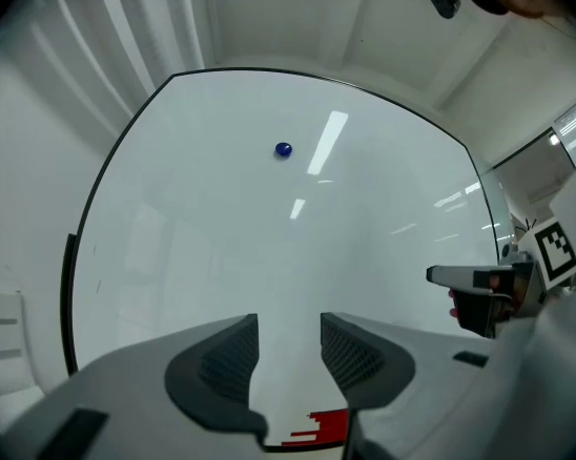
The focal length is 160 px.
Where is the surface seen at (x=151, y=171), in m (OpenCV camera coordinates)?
(-0.262, -0.116, 0.246)

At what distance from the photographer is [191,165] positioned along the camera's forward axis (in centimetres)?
25.5

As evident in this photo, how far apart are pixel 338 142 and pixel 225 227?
0.280m

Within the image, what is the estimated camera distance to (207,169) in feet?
0.838

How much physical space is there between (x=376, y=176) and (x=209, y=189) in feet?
1.029

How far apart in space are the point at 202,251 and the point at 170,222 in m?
0.077

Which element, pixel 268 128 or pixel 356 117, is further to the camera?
pixel 356 117

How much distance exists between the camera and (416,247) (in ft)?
0.847

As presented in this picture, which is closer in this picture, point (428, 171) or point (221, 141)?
point (221, 141)

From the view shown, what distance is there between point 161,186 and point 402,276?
0.458 m

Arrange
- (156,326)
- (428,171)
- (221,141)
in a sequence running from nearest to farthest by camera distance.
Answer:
(156,326)
(221,141)
(428,171)

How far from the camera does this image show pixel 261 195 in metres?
0.251

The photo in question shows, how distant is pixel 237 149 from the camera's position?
0.273m

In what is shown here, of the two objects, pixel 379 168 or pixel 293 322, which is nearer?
pixel 293 322

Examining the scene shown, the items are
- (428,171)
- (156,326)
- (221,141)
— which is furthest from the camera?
(428,171)

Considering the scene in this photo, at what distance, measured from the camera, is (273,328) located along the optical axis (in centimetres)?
19.8

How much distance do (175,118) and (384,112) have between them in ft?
1.853

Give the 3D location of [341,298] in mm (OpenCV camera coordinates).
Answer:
(80, 103, 219)

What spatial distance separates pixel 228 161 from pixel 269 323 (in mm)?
274

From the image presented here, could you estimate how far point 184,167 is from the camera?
0.830 feet

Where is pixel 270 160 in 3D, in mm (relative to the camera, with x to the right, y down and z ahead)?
(-31, -125, 272)

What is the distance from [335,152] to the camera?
11.60 inches

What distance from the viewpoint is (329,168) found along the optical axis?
28.1 centimetres
